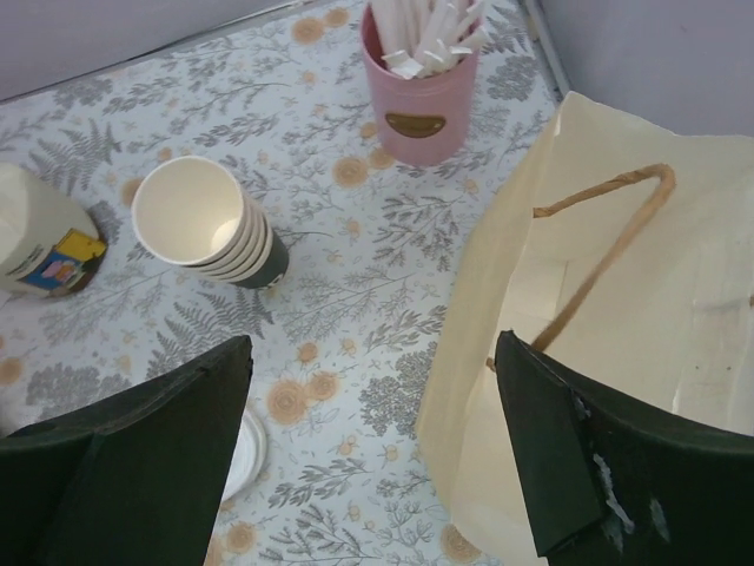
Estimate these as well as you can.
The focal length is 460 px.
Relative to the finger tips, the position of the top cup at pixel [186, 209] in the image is higher.
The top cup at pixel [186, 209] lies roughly 0.295 metres from the fingertips.
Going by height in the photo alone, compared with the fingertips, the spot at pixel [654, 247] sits higher.
